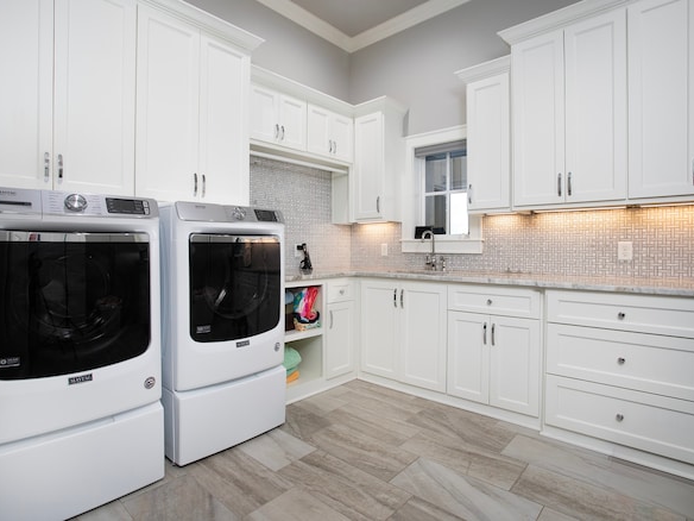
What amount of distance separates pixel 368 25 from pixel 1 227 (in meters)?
3.58

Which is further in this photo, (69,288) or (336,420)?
(336,420)

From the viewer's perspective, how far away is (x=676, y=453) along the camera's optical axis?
2016mm

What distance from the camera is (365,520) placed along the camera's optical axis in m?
1.69

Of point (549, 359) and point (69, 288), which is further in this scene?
point (549, 359)

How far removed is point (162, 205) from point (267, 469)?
1.56m

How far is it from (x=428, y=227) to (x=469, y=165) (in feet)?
2.44

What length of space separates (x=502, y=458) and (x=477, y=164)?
196 centimetres

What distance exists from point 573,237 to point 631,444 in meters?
1.33

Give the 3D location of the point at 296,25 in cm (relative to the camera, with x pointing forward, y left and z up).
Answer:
(370, 46, 215)

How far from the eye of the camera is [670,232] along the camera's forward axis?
2.48m

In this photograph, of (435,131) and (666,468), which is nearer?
(666,468)

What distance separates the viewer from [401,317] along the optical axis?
3190 millimetres

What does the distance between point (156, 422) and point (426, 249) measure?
2488 millimetres

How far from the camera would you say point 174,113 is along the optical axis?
2.35m

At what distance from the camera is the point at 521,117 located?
8.98ft

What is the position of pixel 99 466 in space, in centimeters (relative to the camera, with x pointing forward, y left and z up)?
(176, 108, -90)

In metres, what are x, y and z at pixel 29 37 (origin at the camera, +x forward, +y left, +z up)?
(1.84, 1.45, 1.02)

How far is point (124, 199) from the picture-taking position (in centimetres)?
186

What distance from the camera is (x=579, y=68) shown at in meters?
2.51

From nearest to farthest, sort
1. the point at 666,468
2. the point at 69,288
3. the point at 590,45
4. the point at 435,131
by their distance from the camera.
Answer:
1. the point at 69,288
2. the point at 666,468
3. the point at 590,45
4. the point at 435,131

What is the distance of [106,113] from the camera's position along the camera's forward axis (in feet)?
6.84

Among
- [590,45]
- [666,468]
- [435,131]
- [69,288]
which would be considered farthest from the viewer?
[435,131]
